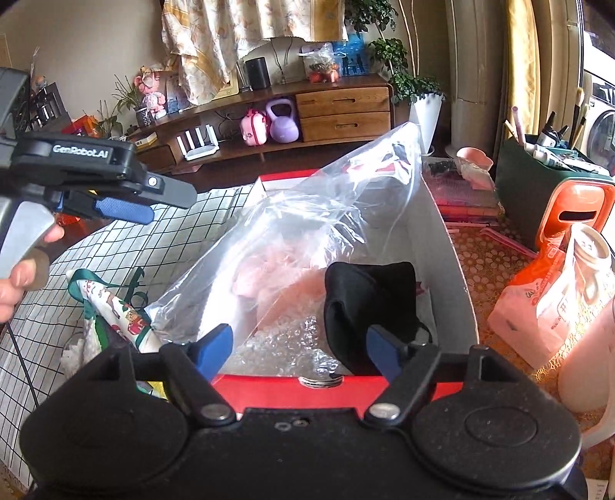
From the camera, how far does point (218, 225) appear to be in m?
0.492

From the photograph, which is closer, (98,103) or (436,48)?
(436,48)

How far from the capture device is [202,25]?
3.804 ft

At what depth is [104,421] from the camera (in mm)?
43

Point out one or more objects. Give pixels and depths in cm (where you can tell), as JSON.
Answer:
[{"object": "crumpled bag", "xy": [308, 215]}, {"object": "red-and-white box", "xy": [450, 246], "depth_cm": 22.2}]

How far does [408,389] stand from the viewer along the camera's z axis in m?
0.065

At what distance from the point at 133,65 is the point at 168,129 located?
0.638 m

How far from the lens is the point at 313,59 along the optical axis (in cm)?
123.9

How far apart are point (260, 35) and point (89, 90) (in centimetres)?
147.7

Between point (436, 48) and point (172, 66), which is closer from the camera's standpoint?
point (436, 48)

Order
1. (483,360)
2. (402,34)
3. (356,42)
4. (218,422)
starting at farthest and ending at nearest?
(356,42), (402,34), (483,360), (218,422)

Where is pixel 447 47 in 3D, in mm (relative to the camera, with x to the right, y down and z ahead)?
(811, -1197, 1108)

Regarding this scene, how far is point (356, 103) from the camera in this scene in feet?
4.275

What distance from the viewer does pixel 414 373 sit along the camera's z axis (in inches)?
2.84

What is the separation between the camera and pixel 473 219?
15.18 inches

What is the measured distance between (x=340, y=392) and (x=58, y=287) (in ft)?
2.104

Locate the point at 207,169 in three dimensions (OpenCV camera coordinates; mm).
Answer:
(-652, -639, 1825)

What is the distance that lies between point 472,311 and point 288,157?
169.7 cm
